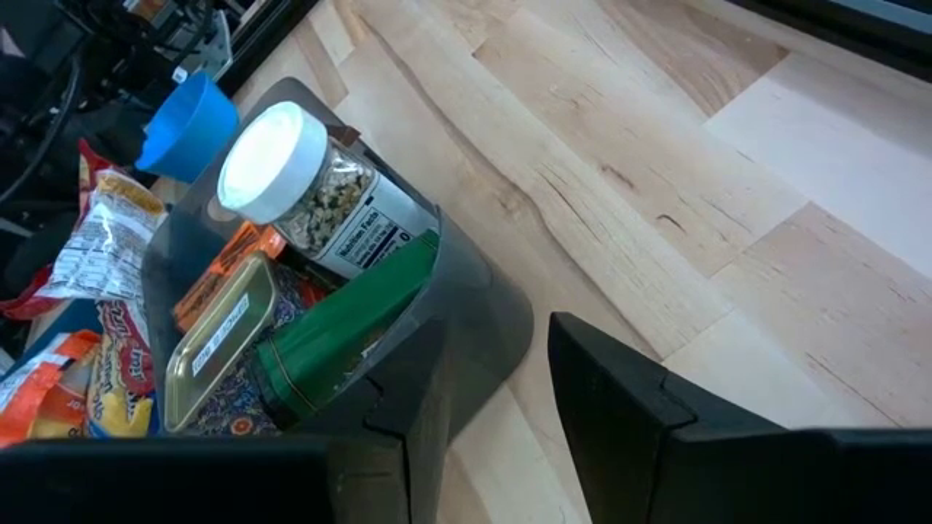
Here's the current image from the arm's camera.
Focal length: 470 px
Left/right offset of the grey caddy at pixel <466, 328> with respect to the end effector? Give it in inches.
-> Left 0.4 in
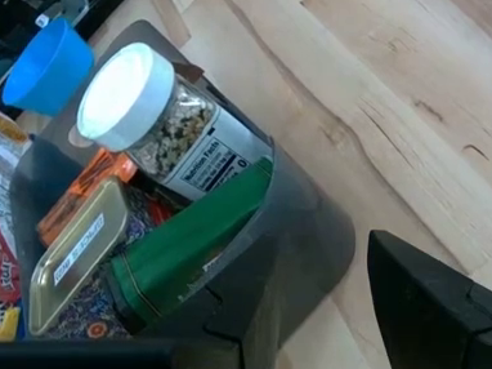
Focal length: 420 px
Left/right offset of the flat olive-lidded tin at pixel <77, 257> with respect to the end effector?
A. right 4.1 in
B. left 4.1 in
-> B
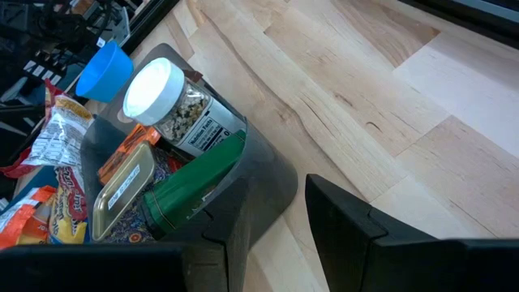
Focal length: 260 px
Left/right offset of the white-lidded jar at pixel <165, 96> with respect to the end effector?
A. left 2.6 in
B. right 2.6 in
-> A
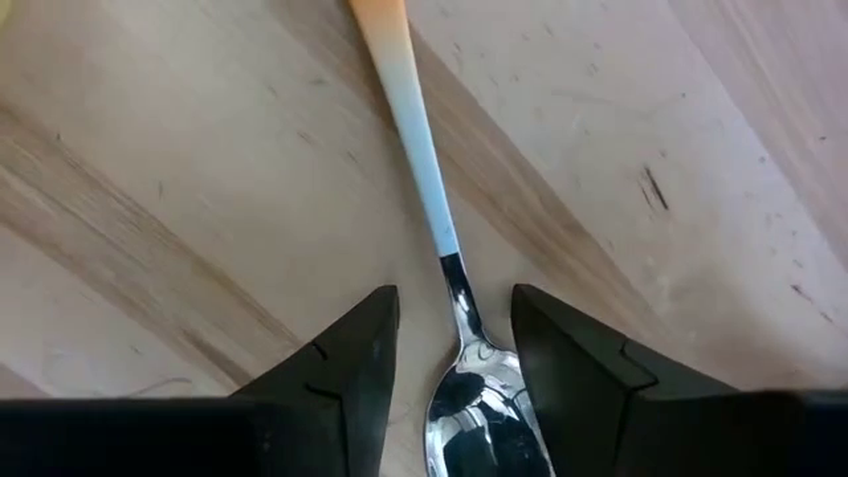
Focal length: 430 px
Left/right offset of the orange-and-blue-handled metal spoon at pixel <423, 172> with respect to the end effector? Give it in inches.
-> Left 0.4 in
